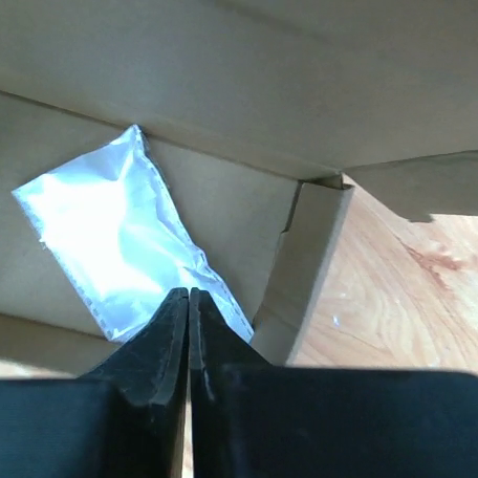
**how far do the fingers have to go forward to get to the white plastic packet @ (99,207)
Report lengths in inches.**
Along the gripper's pointing direction, the white plastic packet @ (99,207) lies ahead of the fingertips by 1.1 inches.

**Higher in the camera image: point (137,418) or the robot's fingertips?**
In the camera image, the robot's fingertips appear higher than point (137,418).

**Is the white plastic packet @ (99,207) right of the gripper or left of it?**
Relative to my fingers, the white plastic packet @ (99,207) is on my left.

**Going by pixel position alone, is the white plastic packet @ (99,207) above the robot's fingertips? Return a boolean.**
True.

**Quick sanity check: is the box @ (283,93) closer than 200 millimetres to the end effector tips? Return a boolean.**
true

